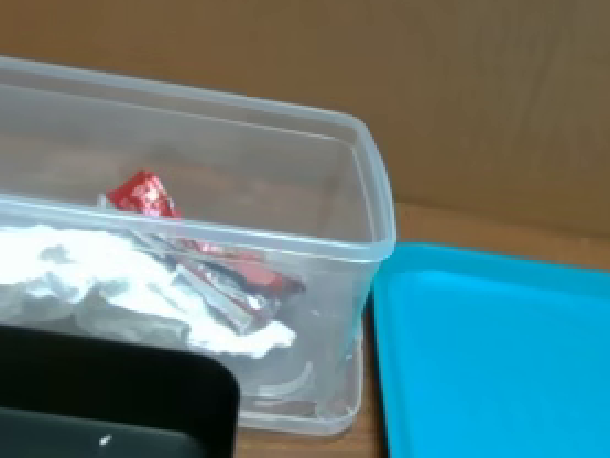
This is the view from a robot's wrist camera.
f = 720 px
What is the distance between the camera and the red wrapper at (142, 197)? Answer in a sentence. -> Its depth is about 16.9 inches.
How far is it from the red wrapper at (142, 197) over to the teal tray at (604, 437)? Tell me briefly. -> Just about 11.7 inches.
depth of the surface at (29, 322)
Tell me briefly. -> Depth: 12.6 inches.
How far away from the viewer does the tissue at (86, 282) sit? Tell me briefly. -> Approximately 12.4 inches.
